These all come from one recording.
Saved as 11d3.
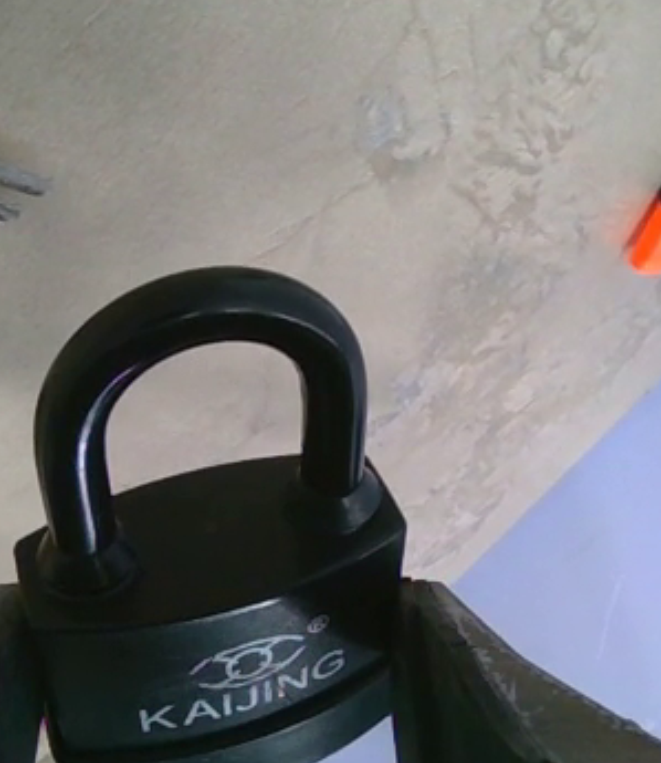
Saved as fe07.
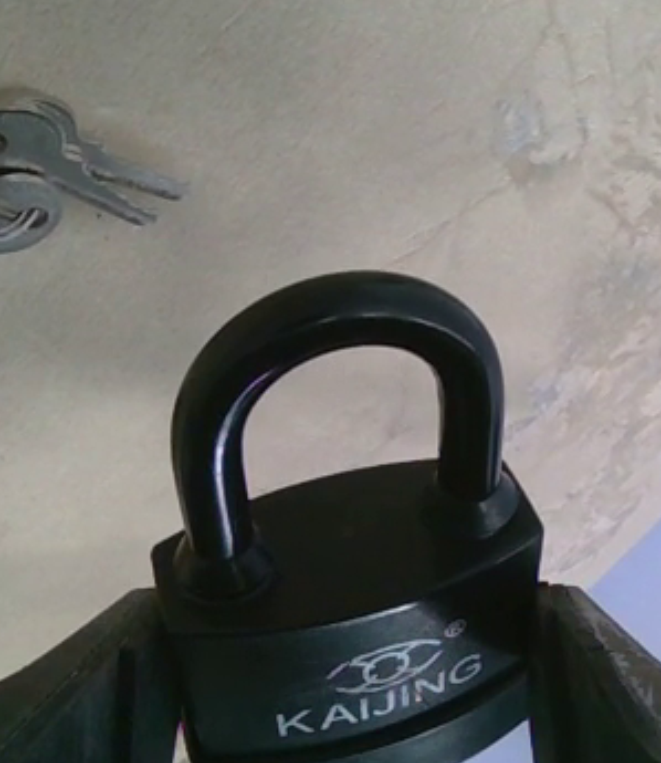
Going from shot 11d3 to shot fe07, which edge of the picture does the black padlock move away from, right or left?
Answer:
left
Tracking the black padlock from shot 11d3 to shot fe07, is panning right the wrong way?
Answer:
no
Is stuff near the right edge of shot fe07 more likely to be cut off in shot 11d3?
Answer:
no
